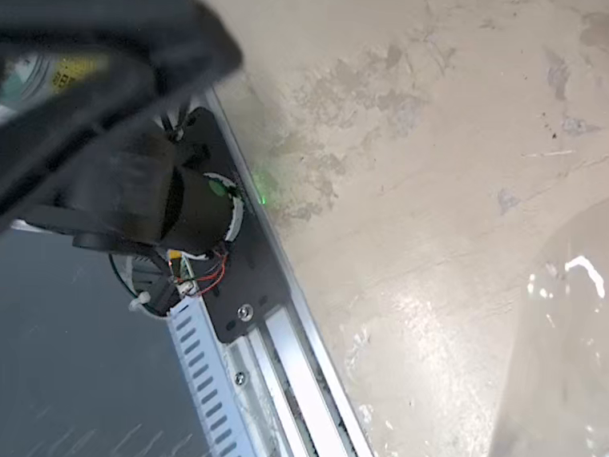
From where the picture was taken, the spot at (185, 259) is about 0.52 m away.
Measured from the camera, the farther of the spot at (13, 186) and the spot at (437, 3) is the spot at (437, 3).
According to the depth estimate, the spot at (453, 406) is 0.37 m from the camera.
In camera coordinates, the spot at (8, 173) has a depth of 0.13 m.
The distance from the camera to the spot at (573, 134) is 0.34 m.
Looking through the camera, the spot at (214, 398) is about 0.49 m away.
